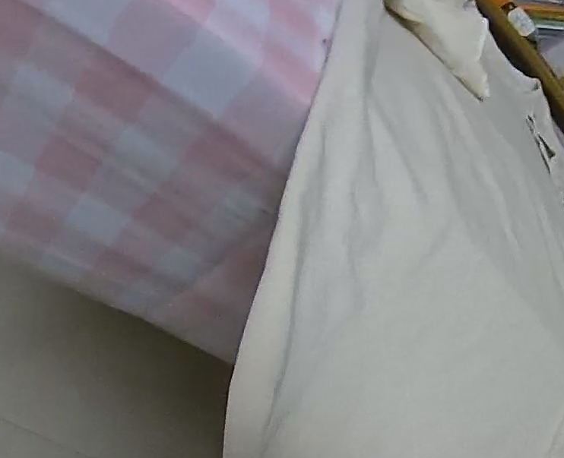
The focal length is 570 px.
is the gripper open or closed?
you can't tell, since no gripper fingers are visible in the photo.
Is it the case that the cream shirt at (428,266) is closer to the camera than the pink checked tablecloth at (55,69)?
No.
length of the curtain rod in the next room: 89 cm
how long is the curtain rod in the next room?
the curtain rod is 89 cm long.
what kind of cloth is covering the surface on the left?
it's a pink and white checked cloth.
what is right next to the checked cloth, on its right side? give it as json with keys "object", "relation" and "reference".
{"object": "cream fabric garment", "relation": "next to", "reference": "checked cloth"}
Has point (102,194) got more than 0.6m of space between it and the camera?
No.
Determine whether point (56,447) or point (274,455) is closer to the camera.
Point (274,455).
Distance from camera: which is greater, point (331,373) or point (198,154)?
Point (198,154).
